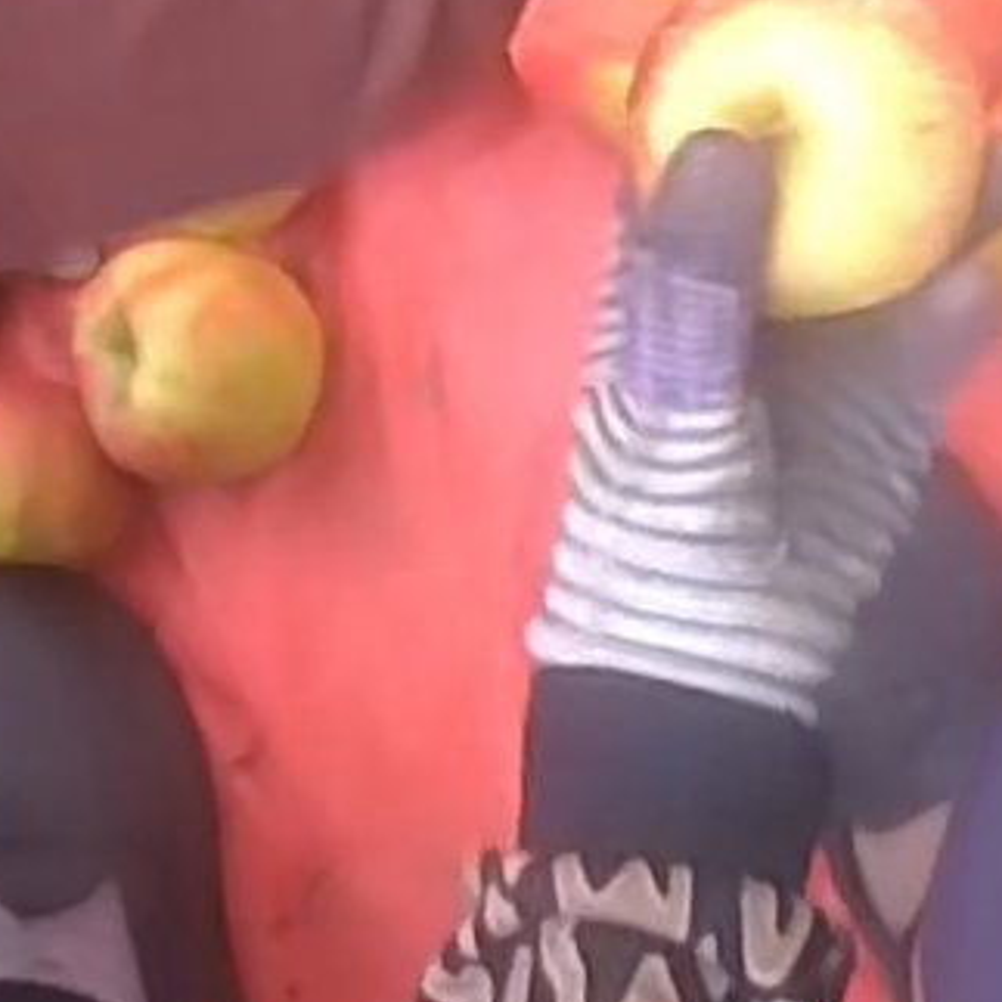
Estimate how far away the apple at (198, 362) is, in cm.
64.7
